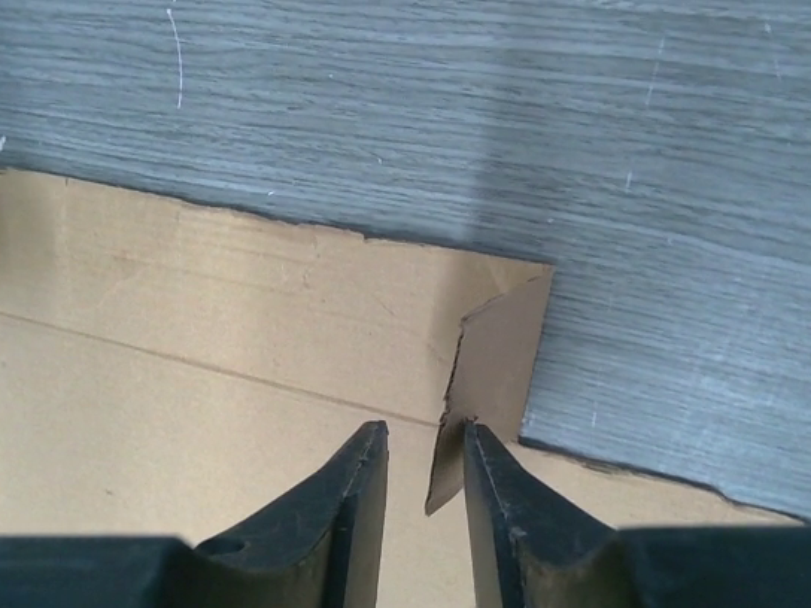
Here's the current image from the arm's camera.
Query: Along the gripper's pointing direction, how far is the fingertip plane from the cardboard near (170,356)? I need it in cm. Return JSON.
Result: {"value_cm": 6.1}
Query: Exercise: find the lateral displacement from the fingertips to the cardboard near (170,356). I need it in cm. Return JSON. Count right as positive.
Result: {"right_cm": -9.6}
